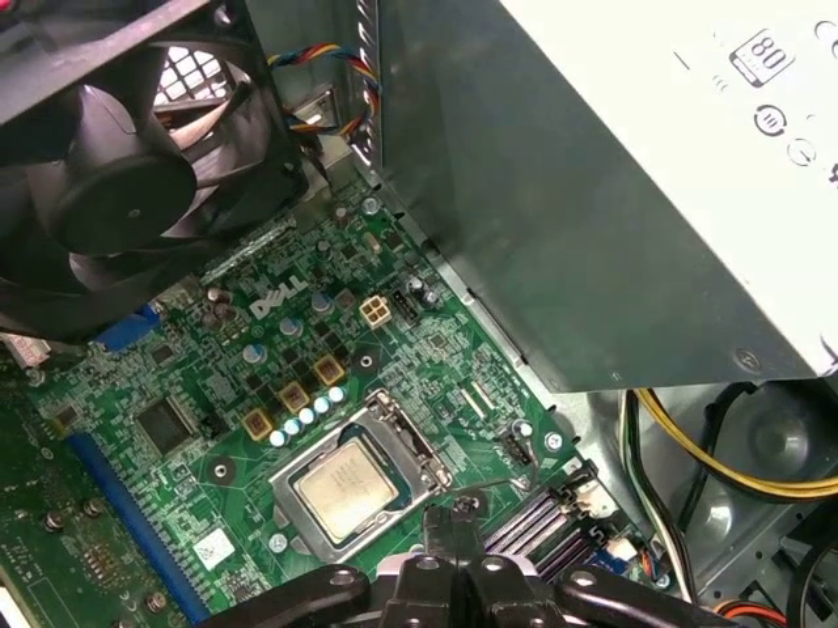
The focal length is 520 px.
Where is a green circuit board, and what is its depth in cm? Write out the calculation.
Pixel: (432, 356)
Endpoints: (153, 527), (469, 312)
Size in the image = √((469 - 153)² + (527 - 312)²) = 382 px
True size ≈ 16.0 cm
Depth = focal length · true size / size in the image = 520 · 16.0 / 382 = 21.8 cm
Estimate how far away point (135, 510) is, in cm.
20.6
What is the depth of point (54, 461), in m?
0.19
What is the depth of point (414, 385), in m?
0.23
